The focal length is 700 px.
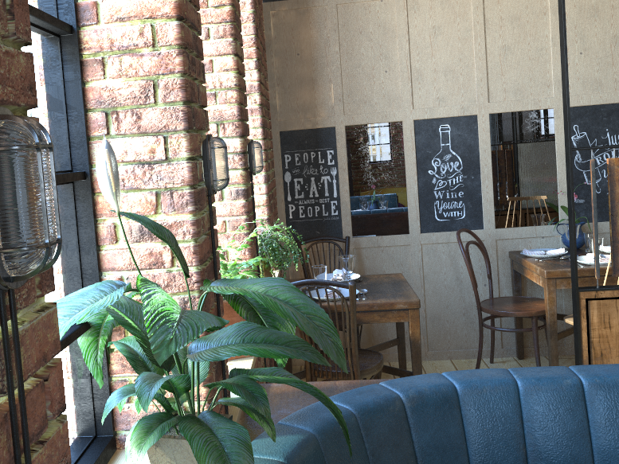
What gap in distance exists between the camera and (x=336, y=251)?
490 centimetres

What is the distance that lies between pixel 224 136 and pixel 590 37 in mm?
2999

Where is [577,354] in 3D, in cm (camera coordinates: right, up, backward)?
(113, -52, -318)

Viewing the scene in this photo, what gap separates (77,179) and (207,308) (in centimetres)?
44

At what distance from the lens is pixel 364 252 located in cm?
490

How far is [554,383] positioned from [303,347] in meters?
1.04

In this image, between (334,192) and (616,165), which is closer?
(616,165)

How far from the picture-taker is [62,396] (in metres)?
0.73

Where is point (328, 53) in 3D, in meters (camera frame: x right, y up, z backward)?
(0.13, 1.21, -4.74)

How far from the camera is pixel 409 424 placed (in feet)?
6.56

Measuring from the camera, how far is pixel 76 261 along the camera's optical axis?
1.61m

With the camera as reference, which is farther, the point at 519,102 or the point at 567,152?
the point at 519,102

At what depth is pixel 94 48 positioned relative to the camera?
159 centimetres

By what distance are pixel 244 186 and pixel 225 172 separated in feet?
3.57

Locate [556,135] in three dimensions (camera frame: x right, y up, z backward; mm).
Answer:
(1601, 636, -4794)

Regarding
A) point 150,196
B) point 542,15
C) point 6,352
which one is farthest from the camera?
point 542,15

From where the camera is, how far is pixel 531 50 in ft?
15.5

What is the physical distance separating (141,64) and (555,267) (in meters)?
3.21

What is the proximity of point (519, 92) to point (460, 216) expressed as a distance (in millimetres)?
897

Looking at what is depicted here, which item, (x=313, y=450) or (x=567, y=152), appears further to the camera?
(x=567, y=152)

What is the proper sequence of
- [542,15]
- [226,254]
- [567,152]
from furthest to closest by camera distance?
[542,15] → [567,152] → [226,254]

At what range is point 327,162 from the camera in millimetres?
4830

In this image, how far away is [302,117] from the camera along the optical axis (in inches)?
189
